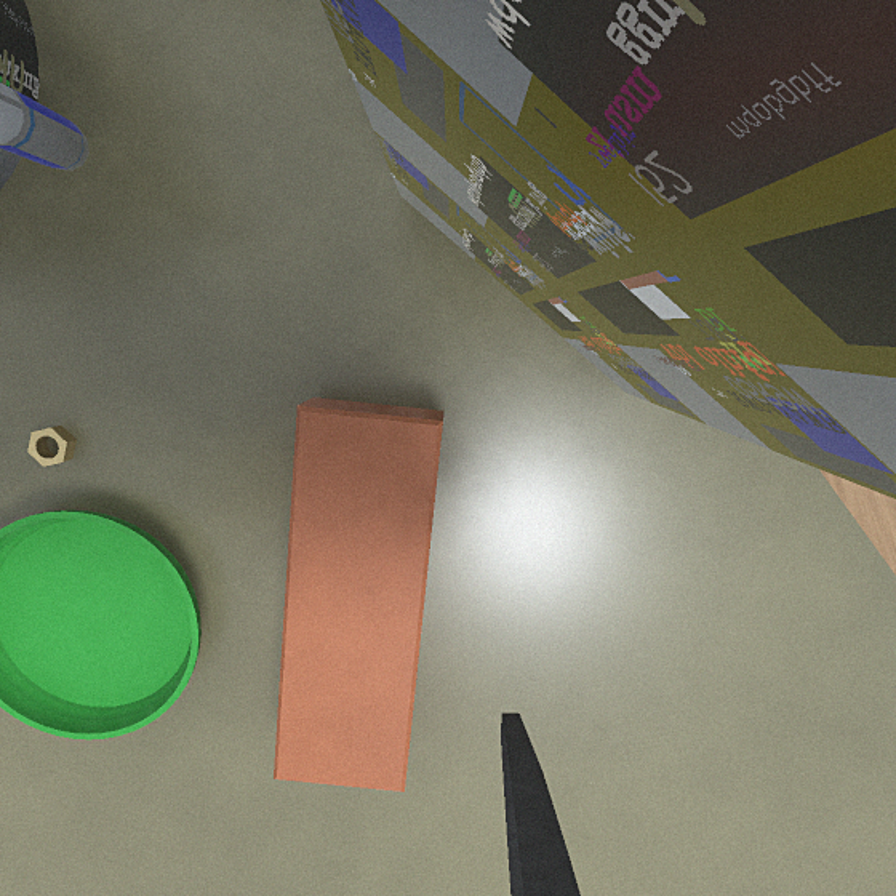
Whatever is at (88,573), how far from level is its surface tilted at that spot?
0 degrees
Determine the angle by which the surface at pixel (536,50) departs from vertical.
0 degrees
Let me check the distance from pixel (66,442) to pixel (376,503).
8.7 cm
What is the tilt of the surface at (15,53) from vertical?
8 degrees
